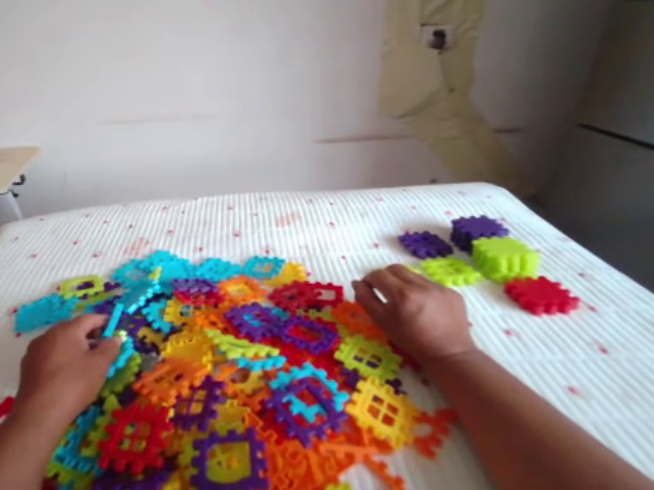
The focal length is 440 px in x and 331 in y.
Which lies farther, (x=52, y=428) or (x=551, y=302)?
(x=551, y=302)

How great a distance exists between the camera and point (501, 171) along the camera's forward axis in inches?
63.49

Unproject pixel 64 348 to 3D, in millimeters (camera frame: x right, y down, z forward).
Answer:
(-210, 112, 354)

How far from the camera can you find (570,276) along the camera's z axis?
24.47 inches

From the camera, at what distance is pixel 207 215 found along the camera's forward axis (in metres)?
0.70

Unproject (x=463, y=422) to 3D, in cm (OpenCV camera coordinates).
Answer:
(9.5, 17.2, 43.0)

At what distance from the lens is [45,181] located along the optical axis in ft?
4.51

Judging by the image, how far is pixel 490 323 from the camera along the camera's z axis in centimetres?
55.2

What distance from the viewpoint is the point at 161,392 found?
0.39m

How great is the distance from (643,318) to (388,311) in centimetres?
27.5

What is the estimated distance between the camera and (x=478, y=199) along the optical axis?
779mm

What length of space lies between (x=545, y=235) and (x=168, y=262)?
50.8cm

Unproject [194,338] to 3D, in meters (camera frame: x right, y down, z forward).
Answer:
(-0.129, 0.118, 0.450)

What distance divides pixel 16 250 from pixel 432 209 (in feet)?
2.09

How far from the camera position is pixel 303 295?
0.55 metres

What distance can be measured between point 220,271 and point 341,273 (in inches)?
6.03

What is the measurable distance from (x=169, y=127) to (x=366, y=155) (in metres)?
0.68

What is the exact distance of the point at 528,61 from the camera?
1.31 m

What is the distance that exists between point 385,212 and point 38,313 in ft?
1.69
